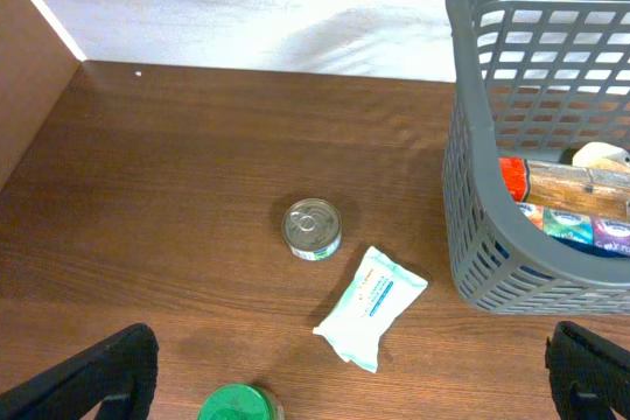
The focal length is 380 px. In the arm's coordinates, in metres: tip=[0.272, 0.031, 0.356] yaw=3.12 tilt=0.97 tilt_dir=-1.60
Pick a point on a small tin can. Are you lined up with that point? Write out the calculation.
Small tin can: at (312, 222)
Going straight down, the gripper lands at: (359, 403)
Offset right in the picture ≈ -0.064 m
Offset up in the picture ≈ 0.207 m
Picture right, in the arm's axes = (cos(yaw), sin(yaw)) = (cos(3.12), sin(3.12)) = (-1.000, 0.022)
Picture up, in the arm's axes = (-sin(yaw), cos(yaw)) = (-0.022, -1.000)
Move = offset right × picture right + offset up × picture up = -0.064 × (-1.000, 0.022) + 0.207 × (-0.022, -1.000) = (0.059, -0.208) m
Target = tip + move = (0.272, 0.031) + (0.059, -0.208) = (0.331, -0.177) m
Length of the move = √(0.059² + (-0.208)²) = 0.216 m
Lined up (within 0.02 m)? 0.216 ≥ 0.02, so no
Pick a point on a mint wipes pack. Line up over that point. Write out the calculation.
Mint wipes pack: at (384, 289)
Going straight down, the gripper lands at: (359, 403)
Offset right in the picture ≈ 0.027 m
Offset up in the picture ≈ 0.121 m
Picture right, in the arm's axes = (cos(yaw), sin(yaw)) = (cos(3.12), sin(3.12)) = (-1.000, 0.022)
Picture up, in the arm's axes = (-sin(yaw), cos(yaw)) = (-0.022, -1.000)
Move = offset right × picture right + offset up × picture up = 0.027 × (-1.000, 0.022) + 0.121 × (-0.022, -1.000) = (-0.030, -0.120) m
Target = tip + move = (0.272, 0.031) + (-0.030, -0.120) = (0.242, -0.089) m
Length of the move = √((-0.030)² + (-0.120)²) = 0.124 m
Lined up to begin with (within 0.02 m)? 0.124 ≥ 0.02, so no
